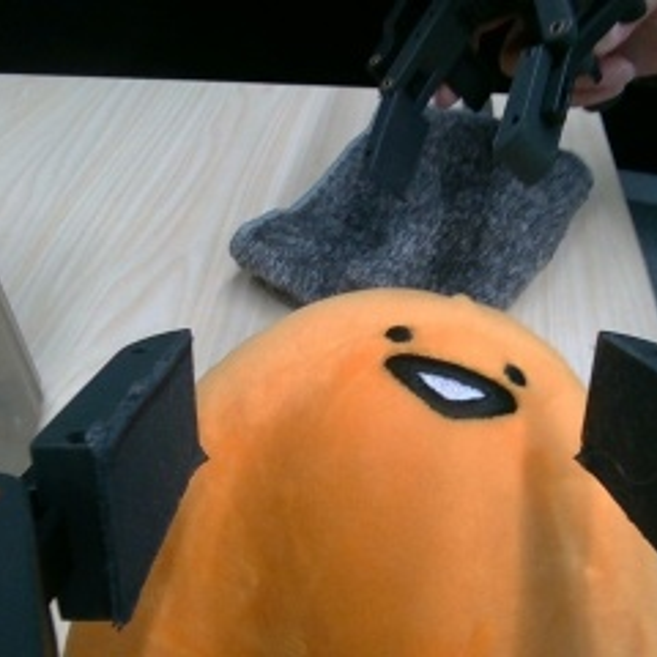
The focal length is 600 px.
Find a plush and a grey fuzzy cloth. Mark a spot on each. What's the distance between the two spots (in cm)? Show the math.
Plush: pixel (403, 494), depth ~ 10.3 cm
Grey fuzzy cloth: pixel (417, 234), depth ~ 25.8 cm
Difference across the image ~ 7.3 cm
Depth difference = 25.8 - 10.3 = 15.5 cm
Distance = sqrt(difference across the image**2 + depth difference**2) = sqrt(7.3**2 + 15.5**2) = 17.1 cm
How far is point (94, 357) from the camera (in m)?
0.266
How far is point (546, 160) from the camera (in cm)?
19.4
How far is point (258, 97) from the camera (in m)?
0.445
